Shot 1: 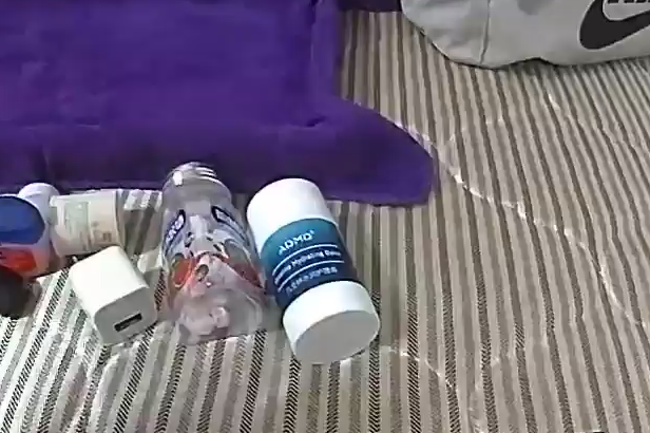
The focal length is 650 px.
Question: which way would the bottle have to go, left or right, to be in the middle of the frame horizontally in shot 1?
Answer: Right

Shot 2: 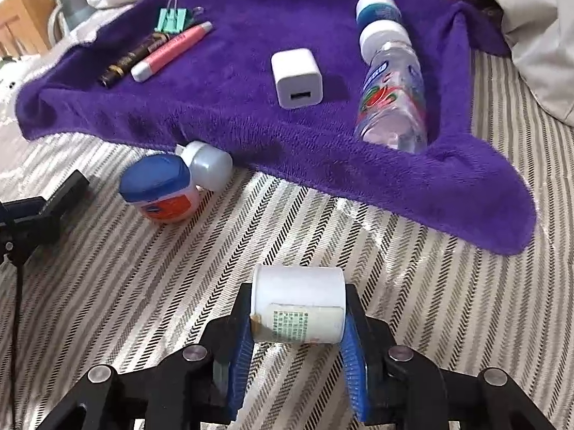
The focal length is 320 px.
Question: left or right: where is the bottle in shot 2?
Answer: Right

